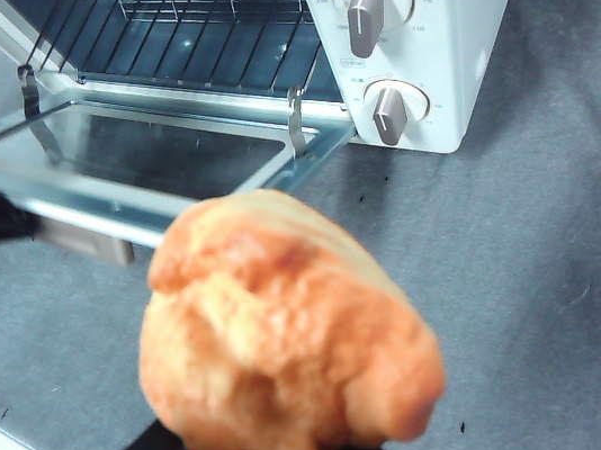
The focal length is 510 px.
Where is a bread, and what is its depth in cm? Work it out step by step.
Position in the image: (275, 334)
Edges: (148, 403), (412, 306)
Apparent size = √((412 − 148)² + (403 − 306)²) = 281 px
Actual size ≈ 4.5 cm
Distance from the camera = focal length × actual size ÷ apparent size = 510 × 4.5 ÷ 281 = 8.2 cm
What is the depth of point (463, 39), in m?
0.241
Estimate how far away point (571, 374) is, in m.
0.278
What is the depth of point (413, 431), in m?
0.077
